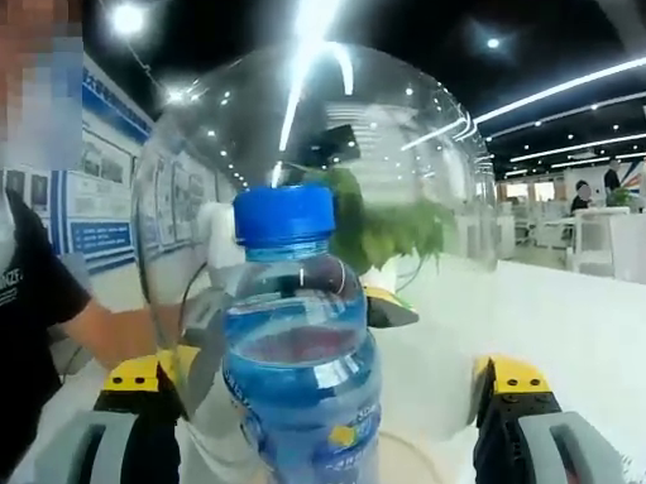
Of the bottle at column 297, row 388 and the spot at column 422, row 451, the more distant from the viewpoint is the spot at column 422, row 451.
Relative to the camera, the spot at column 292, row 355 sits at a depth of 3.4 inches.
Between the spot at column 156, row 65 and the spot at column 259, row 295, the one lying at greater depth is the spot at column 156, row 65.
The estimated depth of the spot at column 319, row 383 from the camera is 3.3 inches.
